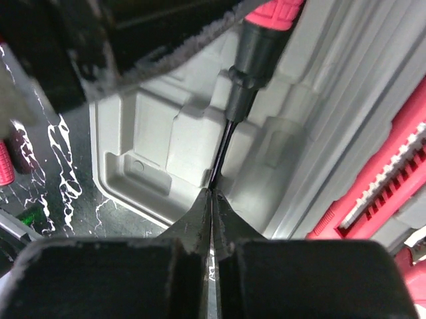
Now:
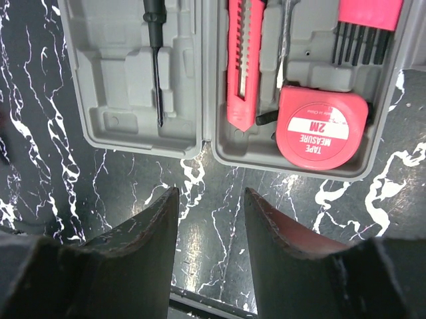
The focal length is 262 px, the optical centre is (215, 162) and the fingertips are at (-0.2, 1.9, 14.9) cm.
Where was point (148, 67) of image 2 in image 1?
[212, 140]
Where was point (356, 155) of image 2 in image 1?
out of view
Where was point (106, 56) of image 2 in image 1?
[148, 87]
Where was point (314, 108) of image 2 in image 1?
out of view
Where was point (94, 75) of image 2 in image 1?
[123, 115]
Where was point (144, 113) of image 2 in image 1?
[185, 183]
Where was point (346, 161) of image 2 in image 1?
out of view
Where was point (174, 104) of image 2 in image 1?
[232, 191]
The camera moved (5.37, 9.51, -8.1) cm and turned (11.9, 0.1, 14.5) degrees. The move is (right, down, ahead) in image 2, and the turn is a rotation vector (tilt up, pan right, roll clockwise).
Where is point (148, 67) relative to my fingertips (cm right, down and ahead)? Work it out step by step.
In image 1: (212, 140)
Lens distortion: small
Without the rotation = (212, 140) rotated by (-11.9, -0.1, -14.5) degrees = (213, 196)
Disparity in y = 196 − 67 = 129 px
Pixels from centre = 196 − 162 = 34 px
Depth = (focal length × move down − pixels from centre × move ahead) / disparity = (262 × 9.51 − 34 × (-8.1)) / 129 = (2491.62 − (-275.4)) / 129 = 2767.02 / 129 = 21.4 cm
Right of the camera = (x − centre x) × depth / focal length = (148 − 215) × 21.4 / 262 = -5.5 cm
Down from the camera = (y − centre y) × depth / focal length = (67 − 162) × 21.4 / 262 = -7.8 cm
Offset = (right, down, depth) − fingertips = (-5.5, -7.8, 21.4) − (-0.2, 1.9, 14.9) = (-5.3, -9.7, 6.5) cm
Between the fingers? no
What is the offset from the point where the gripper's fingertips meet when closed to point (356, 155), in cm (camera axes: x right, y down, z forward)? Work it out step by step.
In image 1: out of view, so can't triangulate
Depth by eye ≈ 19.5 cm
Right of the camera = (x − centre x) × depth / focal length = (356 − 215) × 19.5 / 262 = 10.5 cm
Down from the camera = (y − centre y) × depth / focal length = (155 − 162) × 19.5 / 262 = -0.5 cm
Offset = (right, down, depth) − fingertips = (10.5, -0.5, 19.5) − (-0.2, 1.9, 14.9) = (10.7, -2.4, 4.6) cm
Between the fingers? no
